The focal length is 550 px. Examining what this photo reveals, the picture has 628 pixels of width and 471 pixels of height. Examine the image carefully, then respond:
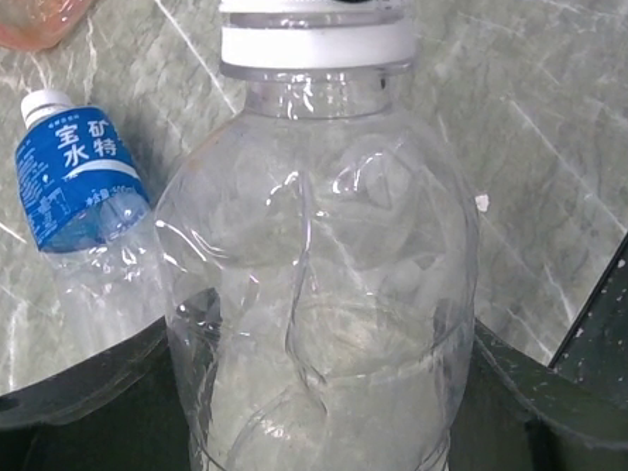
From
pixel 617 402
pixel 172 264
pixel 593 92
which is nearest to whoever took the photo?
pixel 172 264

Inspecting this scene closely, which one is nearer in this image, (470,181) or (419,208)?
(419,208)

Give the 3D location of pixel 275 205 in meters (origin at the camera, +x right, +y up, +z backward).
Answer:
(-0.006, 0.005, -0.087)

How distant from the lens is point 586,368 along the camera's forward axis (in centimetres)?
26.9

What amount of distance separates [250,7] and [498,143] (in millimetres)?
240

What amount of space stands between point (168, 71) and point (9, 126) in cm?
13.4

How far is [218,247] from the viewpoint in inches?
3.59

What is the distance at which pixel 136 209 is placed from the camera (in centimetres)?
34.4

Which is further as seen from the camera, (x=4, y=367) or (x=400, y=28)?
(x=4, y=367)

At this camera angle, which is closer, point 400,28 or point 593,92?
point 400,28

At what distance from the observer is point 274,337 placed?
0.086 meters

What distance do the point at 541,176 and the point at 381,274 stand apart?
0.236 meters

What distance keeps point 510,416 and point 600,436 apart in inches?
0.59

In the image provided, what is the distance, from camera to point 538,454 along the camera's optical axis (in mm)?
60

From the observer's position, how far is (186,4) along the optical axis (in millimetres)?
373

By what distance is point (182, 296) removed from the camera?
0.323ft

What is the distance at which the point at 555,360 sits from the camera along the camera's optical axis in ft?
0.906

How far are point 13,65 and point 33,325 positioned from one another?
0.623 feet

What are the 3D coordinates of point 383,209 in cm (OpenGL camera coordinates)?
(1.1, 0.4, -8.4)

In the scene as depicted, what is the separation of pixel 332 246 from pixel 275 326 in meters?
0.015

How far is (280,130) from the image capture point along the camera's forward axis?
0.089 metres

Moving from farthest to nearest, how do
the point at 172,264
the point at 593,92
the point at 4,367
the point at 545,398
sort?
the point at 4,367 > the point at 593,92 > the point at 172,264 > the point at 545,398

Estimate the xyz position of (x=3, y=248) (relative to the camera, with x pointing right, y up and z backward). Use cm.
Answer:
(-21.8, -1.0, -40.3)
